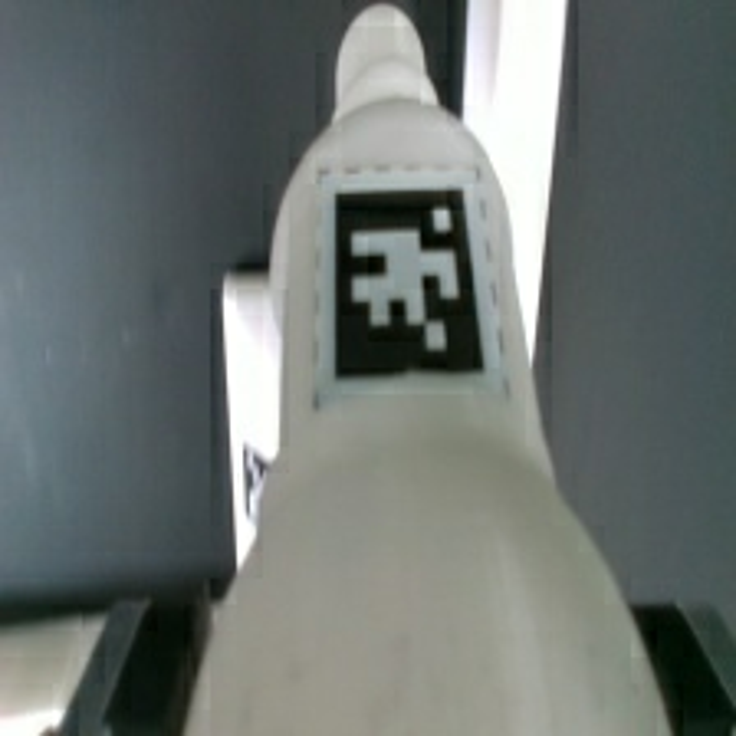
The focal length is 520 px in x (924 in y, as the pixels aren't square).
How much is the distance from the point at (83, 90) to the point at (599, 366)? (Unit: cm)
Roughly 20.3 centimeters.
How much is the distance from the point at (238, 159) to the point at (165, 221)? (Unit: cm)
Roughly 2.8 centimeters.
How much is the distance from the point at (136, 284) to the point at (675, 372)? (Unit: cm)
Roughly 22.2 centimeters.
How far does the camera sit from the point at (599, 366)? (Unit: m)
0.222 meters or so.
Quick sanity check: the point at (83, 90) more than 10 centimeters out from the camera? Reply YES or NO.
YES
